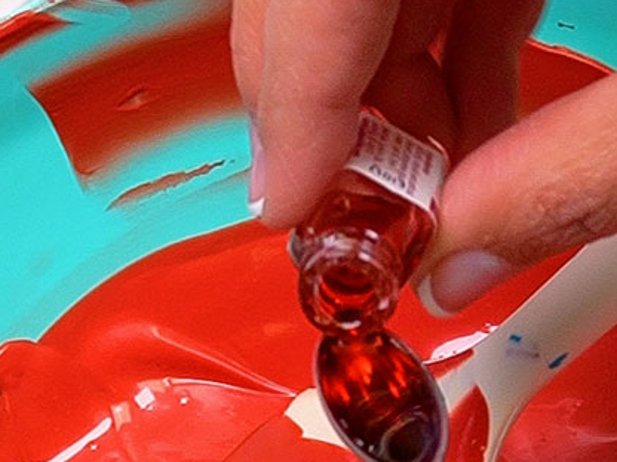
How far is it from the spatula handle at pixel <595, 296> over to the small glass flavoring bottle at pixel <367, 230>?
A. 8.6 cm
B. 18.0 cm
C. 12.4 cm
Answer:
A
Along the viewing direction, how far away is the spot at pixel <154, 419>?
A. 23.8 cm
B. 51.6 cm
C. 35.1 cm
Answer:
B
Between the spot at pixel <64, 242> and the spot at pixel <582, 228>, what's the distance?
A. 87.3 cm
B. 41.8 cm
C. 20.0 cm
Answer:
C
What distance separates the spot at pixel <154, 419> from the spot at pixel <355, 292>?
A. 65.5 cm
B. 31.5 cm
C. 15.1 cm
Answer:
C
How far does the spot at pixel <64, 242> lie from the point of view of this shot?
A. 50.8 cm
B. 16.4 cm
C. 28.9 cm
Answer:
A
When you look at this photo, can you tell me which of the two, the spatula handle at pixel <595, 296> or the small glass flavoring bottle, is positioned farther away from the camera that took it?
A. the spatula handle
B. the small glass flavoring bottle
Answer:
A
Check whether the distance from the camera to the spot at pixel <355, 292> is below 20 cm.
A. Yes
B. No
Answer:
B
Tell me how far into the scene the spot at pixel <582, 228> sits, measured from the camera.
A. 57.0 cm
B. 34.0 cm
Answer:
B
